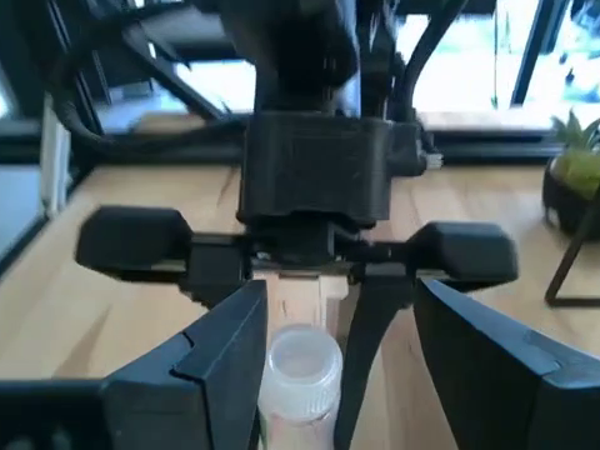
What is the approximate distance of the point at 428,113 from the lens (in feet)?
2.03

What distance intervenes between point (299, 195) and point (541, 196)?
1.397ft

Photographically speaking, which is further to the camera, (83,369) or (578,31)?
(578,31)

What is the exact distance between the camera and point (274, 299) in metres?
0.36

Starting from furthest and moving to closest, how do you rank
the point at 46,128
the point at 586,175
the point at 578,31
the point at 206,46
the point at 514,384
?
1. the point at 578,31
2. the point at 206,46
3. the point at 46,128
4. the point at 586,175
5. the point at 514,384

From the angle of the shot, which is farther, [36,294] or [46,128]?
[46,128]

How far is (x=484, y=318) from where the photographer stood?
0.262 feet

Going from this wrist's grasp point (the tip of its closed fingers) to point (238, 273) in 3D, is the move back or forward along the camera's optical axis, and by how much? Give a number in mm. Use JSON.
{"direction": "forward", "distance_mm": 47}

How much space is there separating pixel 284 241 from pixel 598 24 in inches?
141.86

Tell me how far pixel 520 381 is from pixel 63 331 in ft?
1.22

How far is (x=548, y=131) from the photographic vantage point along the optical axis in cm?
54.2

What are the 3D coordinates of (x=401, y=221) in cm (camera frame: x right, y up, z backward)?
(11.1, 0.3, -43.7)

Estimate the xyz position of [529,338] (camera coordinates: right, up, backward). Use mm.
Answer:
(41, -20, -70)

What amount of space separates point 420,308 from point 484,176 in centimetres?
44.8

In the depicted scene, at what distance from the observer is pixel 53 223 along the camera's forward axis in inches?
18.08

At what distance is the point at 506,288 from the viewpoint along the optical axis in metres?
0.36

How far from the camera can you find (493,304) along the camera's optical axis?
343mm

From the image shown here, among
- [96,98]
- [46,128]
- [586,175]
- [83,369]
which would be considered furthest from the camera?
[96,98]

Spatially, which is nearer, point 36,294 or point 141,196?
point 36,294

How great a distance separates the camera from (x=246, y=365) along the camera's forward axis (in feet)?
0.27

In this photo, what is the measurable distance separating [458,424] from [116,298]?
0.35 m

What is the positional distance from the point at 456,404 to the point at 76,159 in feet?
1.84

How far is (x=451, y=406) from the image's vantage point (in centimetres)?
8.5

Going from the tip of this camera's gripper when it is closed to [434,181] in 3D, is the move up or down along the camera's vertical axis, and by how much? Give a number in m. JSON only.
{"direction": "up", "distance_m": 0.072}

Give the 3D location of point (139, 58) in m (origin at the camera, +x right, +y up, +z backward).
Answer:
(-0.178, 0.186, -0.452)

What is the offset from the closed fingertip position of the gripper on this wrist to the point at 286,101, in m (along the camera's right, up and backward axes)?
(-0.018, 0.068, -0.053)

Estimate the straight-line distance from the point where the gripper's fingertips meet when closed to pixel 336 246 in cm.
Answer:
6.9
